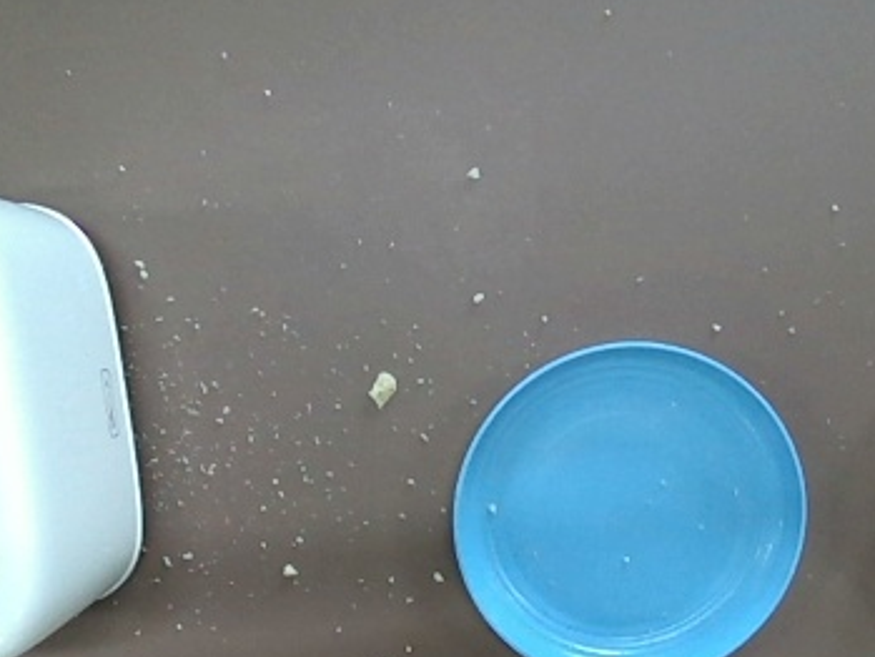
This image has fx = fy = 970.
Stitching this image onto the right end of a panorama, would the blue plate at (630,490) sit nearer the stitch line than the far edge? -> No
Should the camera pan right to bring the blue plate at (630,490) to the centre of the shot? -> Yes
